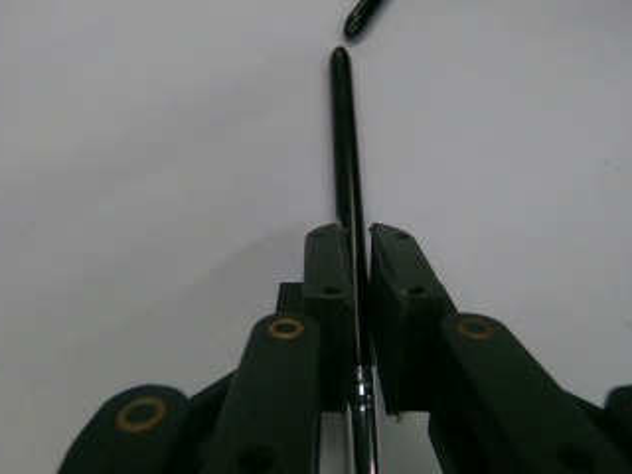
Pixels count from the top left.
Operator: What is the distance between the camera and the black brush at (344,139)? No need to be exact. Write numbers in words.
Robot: Five inches
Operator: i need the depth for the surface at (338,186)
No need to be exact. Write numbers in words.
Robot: Five inches
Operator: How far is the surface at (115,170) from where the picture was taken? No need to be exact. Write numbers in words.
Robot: Five inches
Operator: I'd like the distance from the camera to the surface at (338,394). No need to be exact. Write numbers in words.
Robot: Three inches
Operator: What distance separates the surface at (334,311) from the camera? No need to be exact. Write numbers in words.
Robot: Three inches
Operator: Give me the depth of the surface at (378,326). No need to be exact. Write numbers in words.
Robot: Three inches
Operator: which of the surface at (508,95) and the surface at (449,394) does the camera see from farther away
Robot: The surface at (508,95)
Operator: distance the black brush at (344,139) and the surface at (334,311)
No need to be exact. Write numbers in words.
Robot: Three inches
